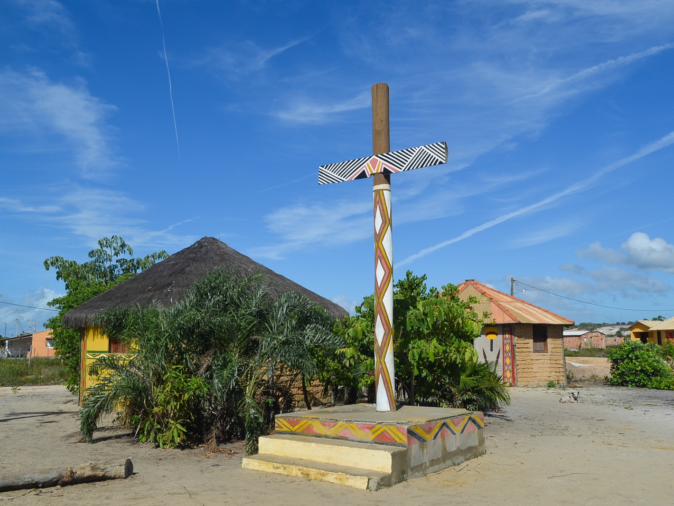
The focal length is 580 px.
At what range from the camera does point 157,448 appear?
8724 mm

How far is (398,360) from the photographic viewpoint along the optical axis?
10.5 m

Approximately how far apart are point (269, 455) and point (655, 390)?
1624 centimetres

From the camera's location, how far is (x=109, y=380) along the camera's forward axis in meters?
8.95

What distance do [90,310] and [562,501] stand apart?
36.9 ft

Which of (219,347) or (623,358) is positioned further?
(623,358)

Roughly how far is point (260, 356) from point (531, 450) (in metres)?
4.23

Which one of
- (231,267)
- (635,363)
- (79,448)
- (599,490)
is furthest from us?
(635,363)

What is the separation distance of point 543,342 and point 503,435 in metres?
11.8

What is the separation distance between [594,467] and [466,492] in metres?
2.30

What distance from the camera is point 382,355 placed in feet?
26.7

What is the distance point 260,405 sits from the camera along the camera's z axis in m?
8.74

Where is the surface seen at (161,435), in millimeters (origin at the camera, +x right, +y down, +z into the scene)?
(-2621, 2730, 8648)

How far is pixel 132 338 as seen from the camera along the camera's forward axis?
31.1 ft

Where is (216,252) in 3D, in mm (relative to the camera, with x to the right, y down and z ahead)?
(-3121, -10, 14974)

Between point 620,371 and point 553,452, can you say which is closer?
point 553,452

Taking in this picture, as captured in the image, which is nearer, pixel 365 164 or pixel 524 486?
pixel 524 486

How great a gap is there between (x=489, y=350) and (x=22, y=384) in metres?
17.9

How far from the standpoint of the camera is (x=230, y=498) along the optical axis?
19.3ft

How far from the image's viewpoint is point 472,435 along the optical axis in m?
8.13

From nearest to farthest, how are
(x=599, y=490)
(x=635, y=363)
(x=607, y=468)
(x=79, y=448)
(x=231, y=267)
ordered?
1. (x=599, y=490)
2. (x=607, y=468)
3. (x=79, y=448)
4. (x=231, y=267)
5. (x=635, y=363)

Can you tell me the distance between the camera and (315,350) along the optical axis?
32.3 feet

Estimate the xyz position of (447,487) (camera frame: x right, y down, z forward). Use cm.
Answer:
(122, 259, 648)
